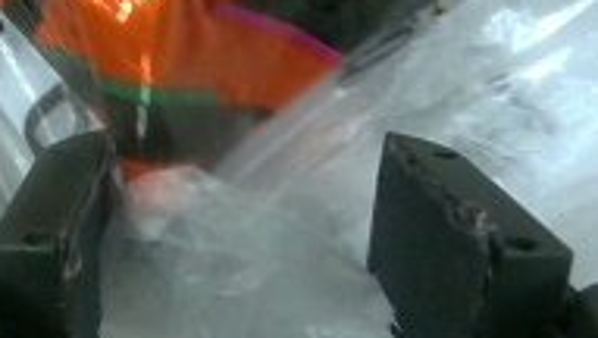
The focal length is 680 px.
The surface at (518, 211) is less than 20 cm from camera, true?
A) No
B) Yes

B) Yes

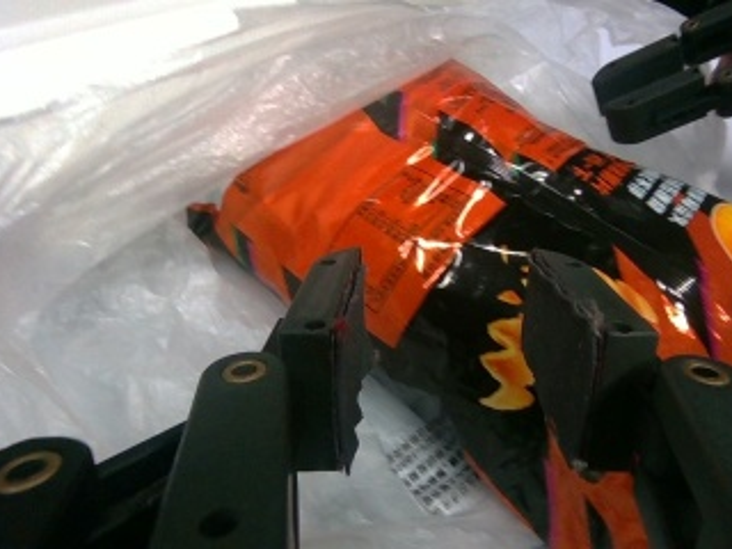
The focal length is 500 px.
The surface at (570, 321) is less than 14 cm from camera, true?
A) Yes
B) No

A) Yes

